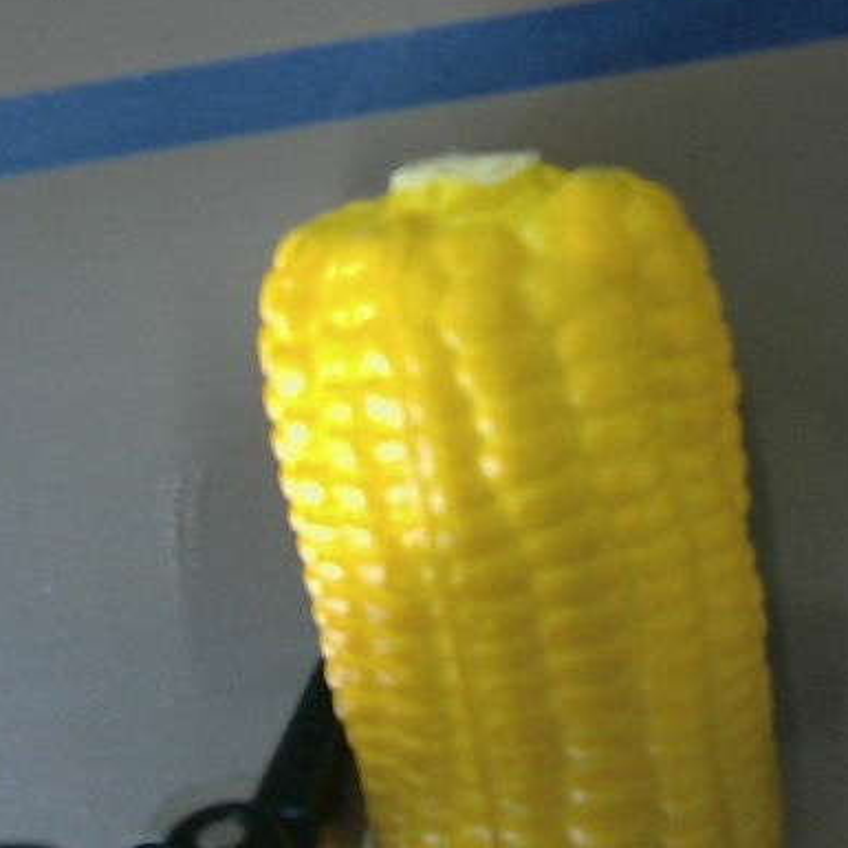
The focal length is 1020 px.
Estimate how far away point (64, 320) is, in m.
0.135
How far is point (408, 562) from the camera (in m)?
0.106
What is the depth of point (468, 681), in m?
0.107
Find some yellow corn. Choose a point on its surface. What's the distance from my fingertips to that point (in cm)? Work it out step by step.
Where the fingertips would meet: at (628, 688), depth: about 16.0 cm
Yellow corn: at (503, 390), depth: about 10.1 cm
Forward = object depth - fingertip depth = 10.1 - 16.0 = -5.9 cm
Right of the fingertips: about -1.7 cm
Down from the fingertips: about -5.1 cm
Straight-line distance = sqrt(forward^2 + right^2 + down^2) = sqrt((-5.9)^2 + (-1.7)^2 + (-5.1)^2) = 8.0 cm
